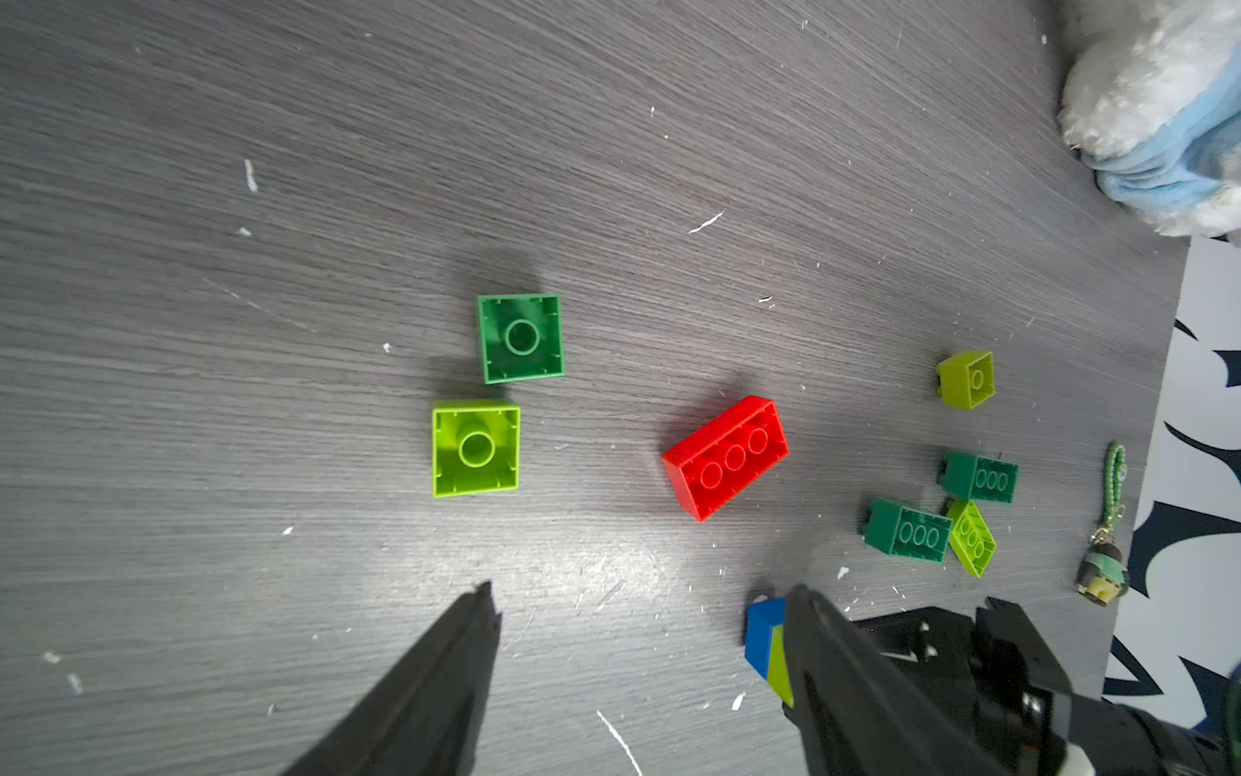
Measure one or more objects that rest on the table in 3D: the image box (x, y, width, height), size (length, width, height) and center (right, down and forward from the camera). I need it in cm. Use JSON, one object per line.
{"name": "lime green toy block", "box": [432, 400, 88, 97], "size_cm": [3.4, 3.1, 2.3], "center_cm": [-6.0, 2.0, 17.9]}
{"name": "lime green toy block", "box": [478, 295, 87, 89], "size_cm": [3.1, 3.0, 2.1], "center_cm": [-4.3, -2.0, 18.2]}
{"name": "red toy block", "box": [663, 396, 126, 127], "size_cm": [6.8, 4.0, 2.4], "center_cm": [5.3, 3.1, 23.0]}

